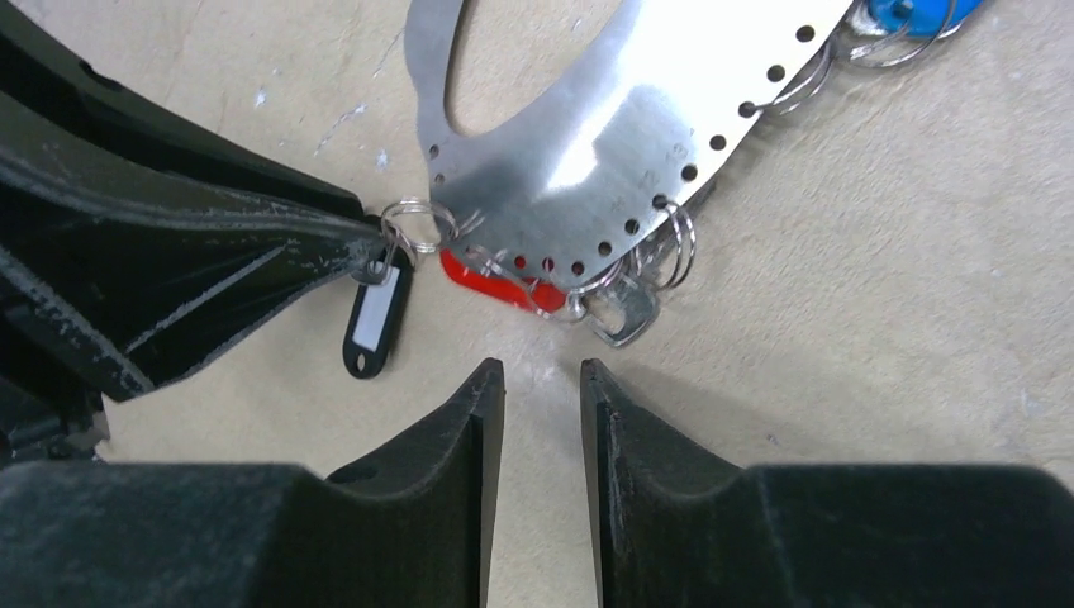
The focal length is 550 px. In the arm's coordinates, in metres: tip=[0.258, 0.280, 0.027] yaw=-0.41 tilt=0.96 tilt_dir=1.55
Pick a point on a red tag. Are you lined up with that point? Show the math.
Red tag: at (490, 285)
Where the gripper would land if lowered vertically: (568, 362)
Gap right in the picture: about -0.024 m
Gap up in the picture: about 0.023 m
Picture right, in the arm's axes = (cos(yaw), sin(yaw)) = (cos(-0.41), sin(-0.41)) = (0.917, -0.399)
Picture up, in the arm's axes = (-sin(yaw), cos(yaw)) = (0.399, 0.917)
Move = gap right * picture right + gap up * picture up = -0.024 * (0.917, -0.399) + 0.023 * (0.399, 0.917) = (-0.013, 0.031) m
New position = tip + move = (0.258, 0.280) + (-0.013, 0.031) = (0.245, 0.311) m
Distance to move = sqrt((-0.013)^2 + 0.031^2) = 0.034 m
Lined up (within 0.02 m)? 0.034 >= 0.02, so no
